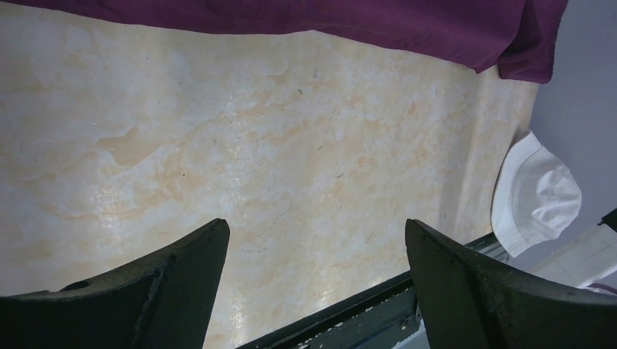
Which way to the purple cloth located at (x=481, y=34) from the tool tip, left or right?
Confirmed: right.
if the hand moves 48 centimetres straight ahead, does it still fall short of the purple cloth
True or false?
false
